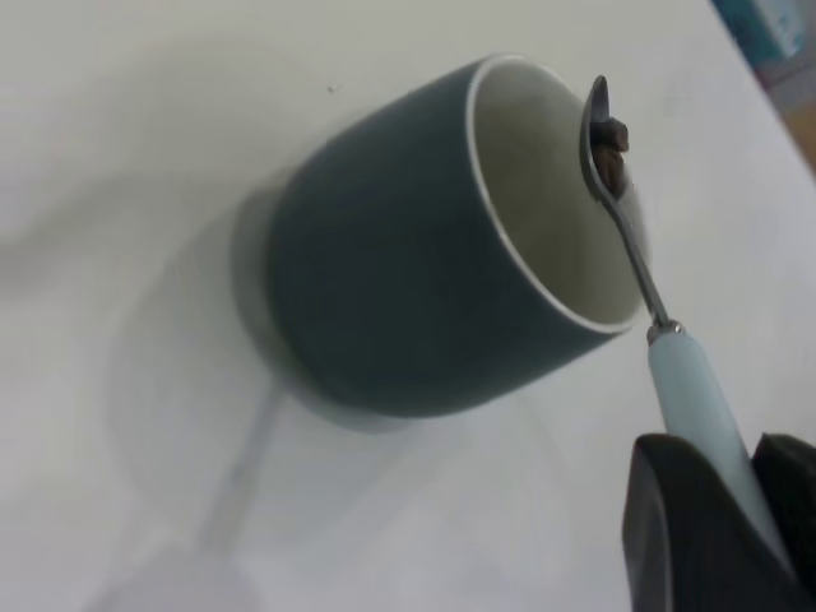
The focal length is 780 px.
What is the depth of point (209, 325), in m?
0.221
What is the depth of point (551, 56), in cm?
42.2
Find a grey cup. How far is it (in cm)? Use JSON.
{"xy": [397, 282], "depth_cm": 19.1}
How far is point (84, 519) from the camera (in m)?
0.183
